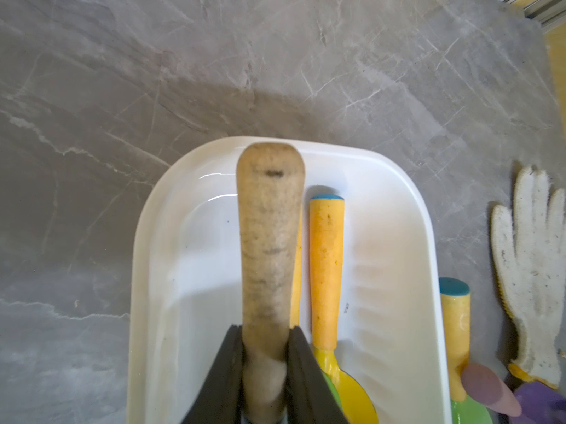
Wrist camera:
**Give me the depth of the wooden handle located at [325, 205].
A) 16.8 cm B) 9.5 cm**
A

**Tell me the width of the wooden handle located at [325, 205] in the real world.
A) 9.0 cm B) 4.5 cm C) 2.2 cm D) 18.0 cm**
C

